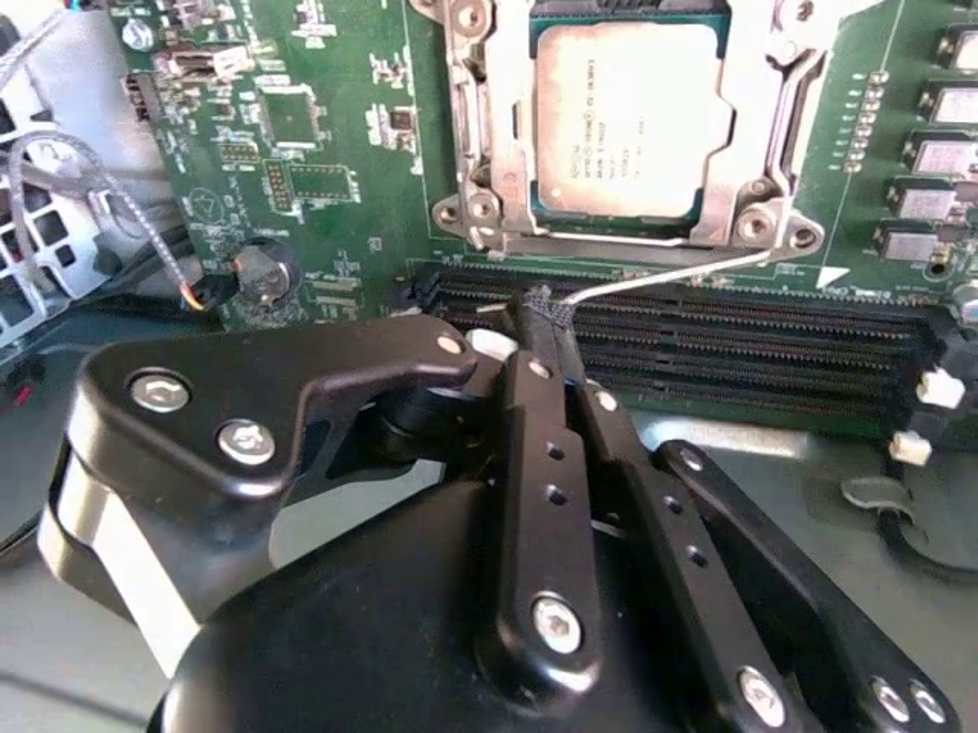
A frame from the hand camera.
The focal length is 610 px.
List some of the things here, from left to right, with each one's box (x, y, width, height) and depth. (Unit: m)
grey braided cable: [0, 151, 93, 49], 0.216 m
black cable: [63, 293, 157, 37], 0.259 m
black cable: [75, 226, 119, 79], 0.239 m
green circuit board: [110, 0, 868, 328], 0.172 m
silver CPU processor: [411, 0, 466, 264], 0.138 m
black cable: [877, 510, 101, 73], 0.160 m

